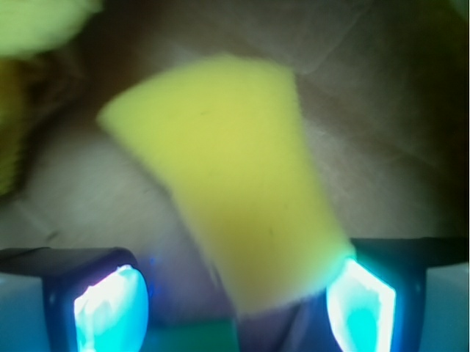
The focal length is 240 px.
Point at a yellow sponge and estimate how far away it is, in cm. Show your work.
Location: (213, 125)
Edge pixels: (175, 69), (329, 280)
Span in pixels = √((329 - 175)² + (280 - 69)²) = 261 px
Physical span ≈ 9.1 cm
Distance from the camera = focal length · physical span / span in pixels = 240 · 9.1 / 261 = 8.4 cm
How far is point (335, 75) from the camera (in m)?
0.080
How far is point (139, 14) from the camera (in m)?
0.087
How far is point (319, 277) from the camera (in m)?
0.080
